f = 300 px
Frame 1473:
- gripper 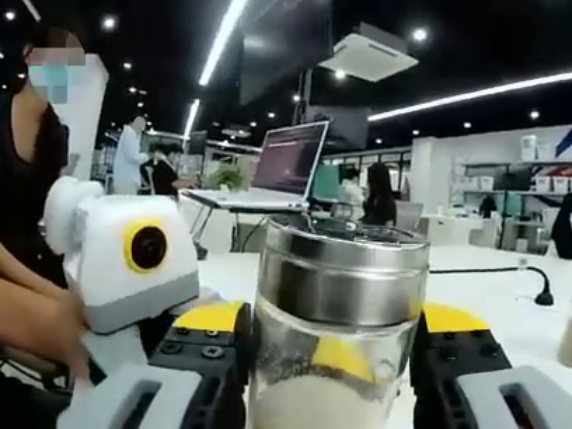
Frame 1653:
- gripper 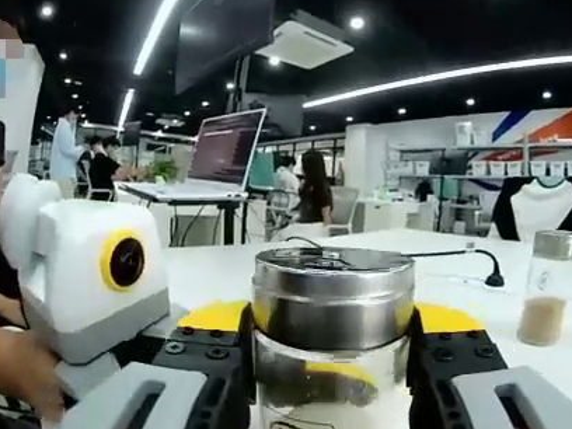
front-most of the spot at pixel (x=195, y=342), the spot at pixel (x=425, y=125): the spot at pixel (x=195, y=342)
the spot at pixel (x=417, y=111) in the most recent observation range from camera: 5.3 m
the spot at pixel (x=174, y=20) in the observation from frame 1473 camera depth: 3.1 m
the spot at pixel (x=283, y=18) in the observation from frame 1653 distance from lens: 2.7 m
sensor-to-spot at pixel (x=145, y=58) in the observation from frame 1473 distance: 4.2 m
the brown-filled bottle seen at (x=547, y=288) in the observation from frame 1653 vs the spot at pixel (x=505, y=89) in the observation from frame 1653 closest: the brown-filled bottle seen at (x=547, y=288) in the observation from frame 1653
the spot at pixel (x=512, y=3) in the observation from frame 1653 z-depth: 1.8 m
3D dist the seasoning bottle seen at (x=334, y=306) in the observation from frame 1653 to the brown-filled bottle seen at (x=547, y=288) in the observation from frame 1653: 0.3 m
